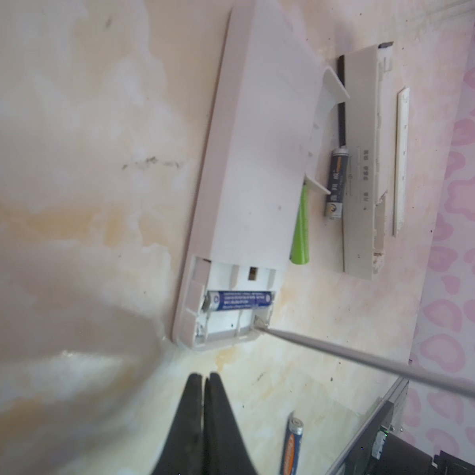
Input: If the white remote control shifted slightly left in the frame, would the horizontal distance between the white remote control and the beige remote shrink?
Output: No
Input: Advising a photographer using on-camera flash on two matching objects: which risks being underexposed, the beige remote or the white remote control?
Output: The beige remote
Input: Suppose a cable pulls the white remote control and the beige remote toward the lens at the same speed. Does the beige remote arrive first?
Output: No
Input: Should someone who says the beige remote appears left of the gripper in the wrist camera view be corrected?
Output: Yes
